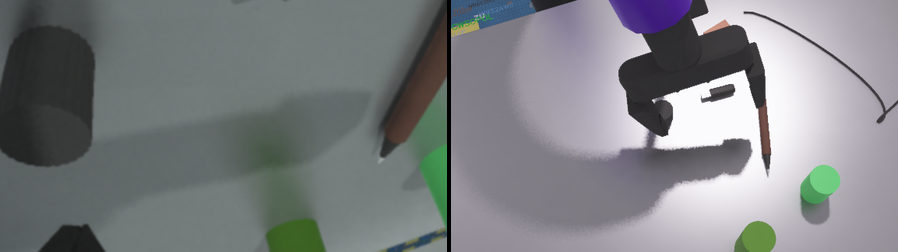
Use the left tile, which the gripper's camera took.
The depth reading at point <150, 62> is 13 centimetres.
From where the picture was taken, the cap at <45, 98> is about 9 centimetres away.
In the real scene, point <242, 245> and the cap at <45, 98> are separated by 21 centimetres, point to point.
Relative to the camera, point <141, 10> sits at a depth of 11 centimetres.
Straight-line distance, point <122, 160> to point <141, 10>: 7 centimetres.
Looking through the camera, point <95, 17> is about 11 centimetres away.
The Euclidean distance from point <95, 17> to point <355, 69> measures 9 centimetres.
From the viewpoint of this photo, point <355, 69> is 14 centimetres away.
